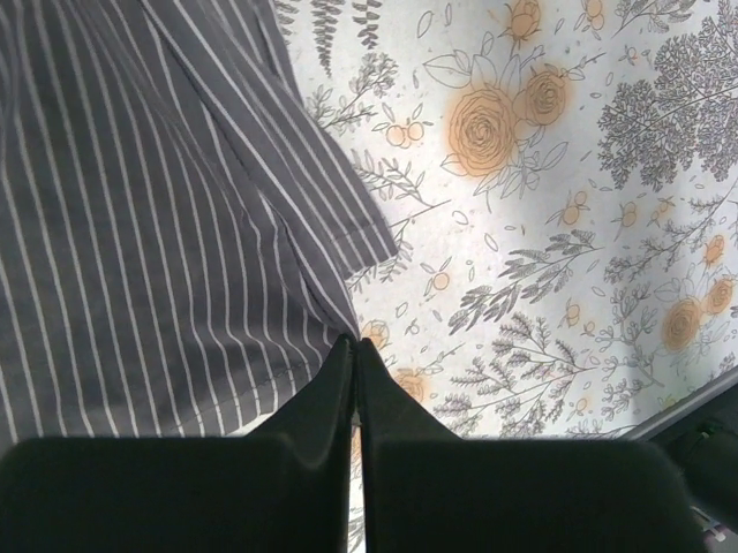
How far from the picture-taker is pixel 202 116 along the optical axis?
188 millimetres

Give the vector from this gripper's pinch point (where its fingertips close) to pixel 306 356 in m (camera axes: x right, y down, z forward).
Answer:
(-0.025, 0.016, 0.078)

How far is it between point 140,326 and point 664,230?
1.017 ft

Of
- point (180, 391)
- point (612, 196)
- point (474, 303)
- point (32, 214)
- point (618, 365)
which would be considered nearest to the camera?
point (32, 214)

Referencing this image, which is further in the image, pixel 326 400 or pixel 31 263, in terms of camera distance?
pixel 31 263

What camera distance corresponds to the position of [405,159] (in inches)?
9.15

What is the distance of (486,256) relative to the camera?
265mm

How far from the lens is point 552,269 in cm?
28.6

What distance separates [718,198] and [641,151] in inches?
3.41

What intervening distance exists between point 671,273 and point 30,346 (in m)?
0.362

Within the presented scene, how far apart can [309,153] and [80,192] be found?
88mm

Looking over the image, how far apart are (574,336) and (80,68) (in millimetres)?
289

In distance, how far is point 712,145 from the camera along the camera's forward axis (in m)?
0.316

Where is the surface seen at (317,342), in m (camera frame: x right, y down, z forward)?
(-0.024, 0.031, 0.228)

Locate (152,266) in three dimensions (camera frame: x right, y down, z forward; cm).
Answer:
(-8.6, -0.4, 19.5)

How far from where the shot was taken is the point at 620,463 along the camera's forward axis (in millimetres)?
33

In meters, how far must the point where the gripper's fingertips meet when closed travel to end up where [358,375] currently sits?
0.038

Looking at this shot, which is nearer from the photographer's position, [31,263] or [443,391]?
[31,263]

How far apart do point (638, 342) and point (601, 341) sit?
36 millimetres

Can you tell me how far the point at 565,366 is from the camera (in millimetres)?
311

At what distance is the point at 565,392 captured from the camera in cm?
31.7

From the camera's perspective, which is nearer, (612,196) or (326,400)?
(326,400)

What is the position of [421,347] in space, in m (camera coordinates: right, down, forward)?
(0.028, 0.038, 0.262)

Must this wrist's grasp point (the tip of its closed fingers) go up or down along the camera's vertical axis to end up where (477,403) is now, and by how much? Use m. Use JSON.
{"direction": "down", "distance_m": 0.054}

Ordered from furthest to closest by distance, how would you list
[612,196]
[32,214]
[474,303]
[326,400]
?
[612,196], [474,303], [32,214], [326,400]

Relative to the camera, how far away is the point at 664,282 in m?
0.330

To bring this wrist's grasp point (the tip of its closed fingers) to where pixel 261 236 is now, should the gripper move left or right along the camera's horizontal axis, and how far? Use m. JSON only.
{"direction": "left", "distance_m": 0.042}
